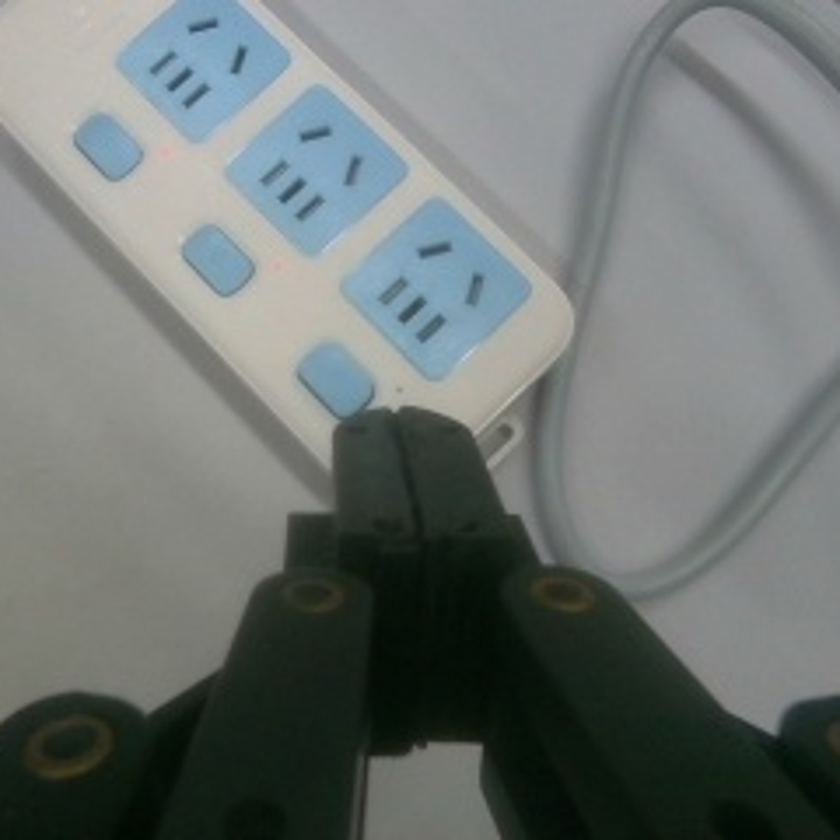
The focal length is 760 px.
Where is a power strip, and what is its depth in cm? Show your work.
Location: (260, 201)
Edges: (165, 300), (363, 102)
Apparent size = √((363 − 165)² + (300 − 102)²) = 280 px
Real size ≈ 7.0 cm
Distance from the camera = focal length × real size ÷ apparent size = 760 × 7.0 ÷ 280 = 19.0 cm
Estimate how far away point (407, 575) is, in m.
0.083
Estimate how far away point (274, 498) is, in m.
0.207
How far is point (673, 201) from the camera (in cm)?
21.2
